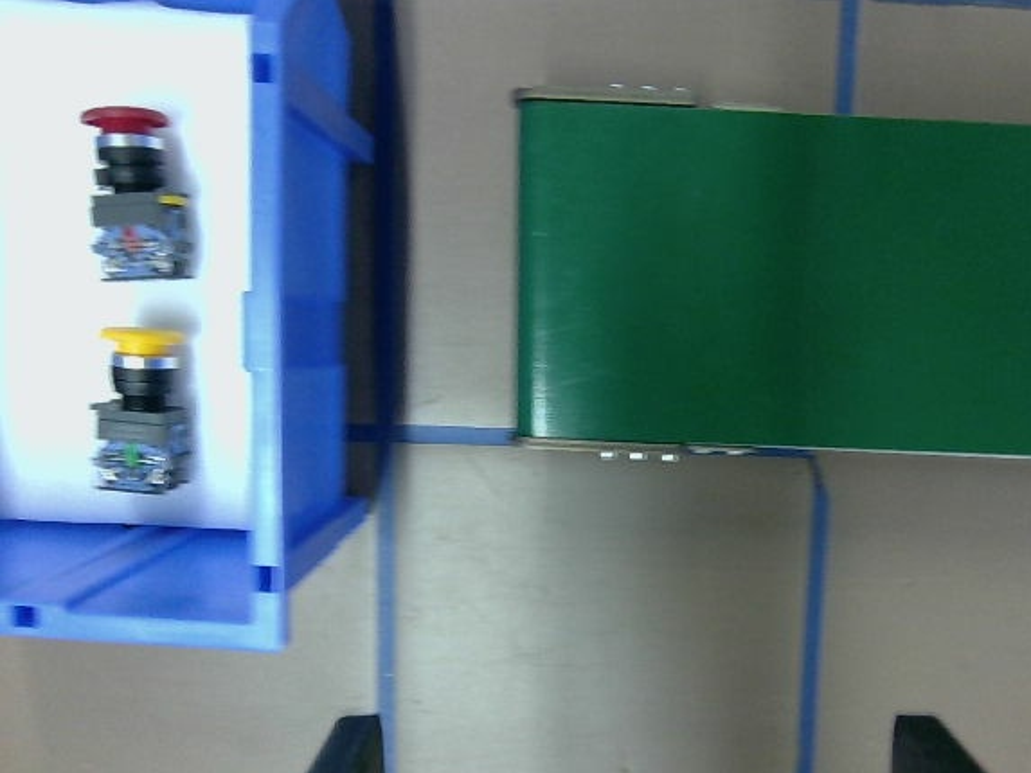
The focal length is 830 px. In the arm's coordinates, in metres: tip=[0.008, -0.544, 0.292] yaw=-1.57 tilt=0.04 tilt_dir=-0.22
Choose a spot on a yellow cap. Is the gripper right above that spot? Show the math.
Yellow cap: pixel (134, 340)
Spot straight below the gripper: (603, 494)
Offset right in the image ≈ -0.222 m
Offset up in the image ≈ 0.087 m
Image right, in the arm's axes = (cos(yaw), sin(yaw)) = (cos(-1.57), sin(-1.57)) = (0.001, -1.000)
Image up, in the arm's axes = (-sin(yaw), cos(yaw)) = (1.000, 0.001)
Move = offset right × image right + offset up × image up = -0.222 × (0.001, -1.000) + 0.087 × (1.000, 0.001) = (0.087, 0.222) m
New position = tip + move = (0.008, -0.544) + (0.087, 0.222) = (0.095, -0.322) m
Length of the move = √(0.087² + 0.222²) = 0.238 m
Lined up (within 0.02 m)? 0.238 ≥ 0.02, so no
